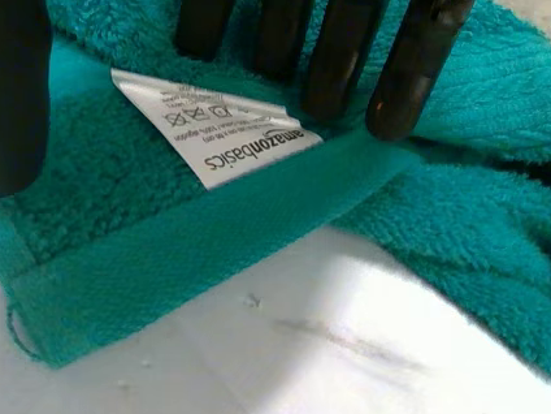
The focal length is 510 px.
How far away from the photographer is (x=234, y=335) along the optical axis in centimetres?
11.6

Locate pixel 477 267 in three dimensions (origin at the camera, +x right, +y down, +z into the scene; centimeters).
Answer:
(6.0, 1.8, 16.3)

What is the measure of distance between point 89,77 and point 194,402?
88 mm

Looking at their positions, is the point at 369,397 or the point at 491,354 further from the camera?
the point at 491,354

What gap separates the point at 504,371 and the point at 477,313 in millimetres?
17

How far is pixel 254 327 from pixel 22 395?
5.2 centimetres

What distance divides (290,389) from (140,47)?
0.10 m

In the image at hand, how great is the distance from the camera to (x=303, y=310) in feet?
0.43

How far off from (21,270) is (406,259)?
110 mm

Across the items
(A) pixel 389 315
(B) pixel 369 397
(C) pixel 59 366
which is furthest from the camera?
(A) pixel 389 315

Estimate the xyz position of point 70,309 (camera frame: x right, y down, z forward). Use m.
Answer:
(-0.039, 0.019, 0.095)

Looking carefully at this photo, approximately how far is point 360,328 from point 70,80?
0.331 ft

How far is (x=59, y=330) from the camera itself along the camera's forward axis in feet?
0.30

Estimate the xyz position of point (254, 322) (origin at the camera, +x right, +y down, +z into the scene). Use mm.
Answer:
(-5, 26, 121)

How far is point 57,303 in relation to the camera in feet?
0.31

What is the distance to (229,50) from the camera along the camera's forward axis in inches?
6.35

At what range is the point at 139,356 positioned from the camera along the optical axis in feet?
0.33

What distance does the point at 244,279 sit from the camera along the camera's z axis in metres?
0.13

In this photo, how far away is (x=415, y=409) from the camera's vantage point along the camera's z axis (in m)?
0.13

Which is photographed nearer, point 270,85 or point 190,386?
point 190,386

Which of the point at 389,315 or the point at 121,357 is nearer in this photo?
the point at 121,357

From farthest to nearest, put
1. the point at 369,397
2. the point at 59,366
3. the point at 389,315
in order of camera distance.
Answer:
the point at 389,315
the point at 369,397
the point at 59,366

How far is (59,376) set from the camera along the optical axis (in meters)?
0.09
